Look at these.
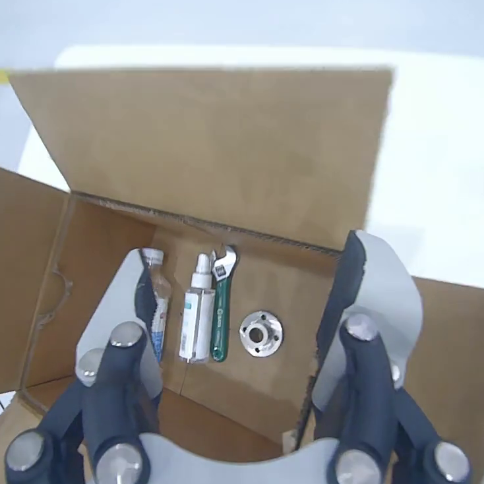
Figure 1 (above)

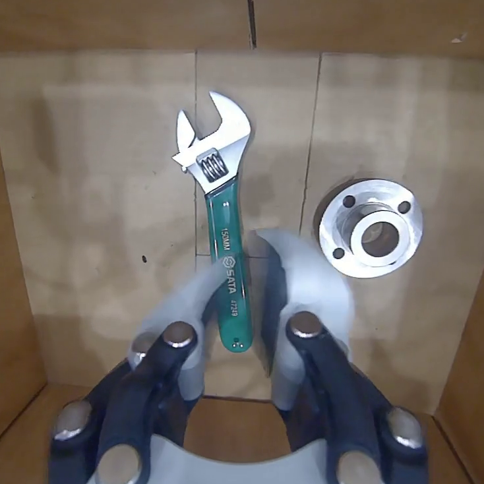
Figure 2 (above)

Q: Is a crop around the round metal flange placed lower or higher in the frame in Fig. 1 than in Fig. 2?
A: lower
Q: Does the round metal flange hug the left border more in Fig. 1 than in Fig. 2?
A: yes
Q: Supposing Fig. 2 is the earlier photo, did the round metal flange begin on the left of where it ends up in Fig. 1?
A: no
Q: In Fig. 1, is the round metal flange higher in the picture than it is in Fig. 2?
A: no
